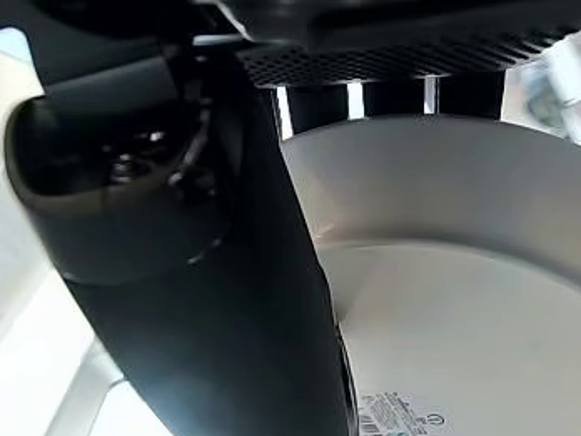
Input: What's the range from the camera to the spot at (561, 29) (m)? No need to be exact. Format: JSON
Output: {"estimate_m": 0.06}
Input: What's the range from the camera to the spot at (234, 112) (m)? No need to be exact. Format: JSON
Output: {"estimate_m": 0.06}
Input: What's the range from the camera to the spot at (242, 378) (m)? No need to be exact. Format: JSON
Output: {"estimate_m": 0.07}
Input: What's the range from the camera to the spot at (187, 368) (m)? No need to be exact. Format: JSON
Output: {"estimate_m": 0.07}
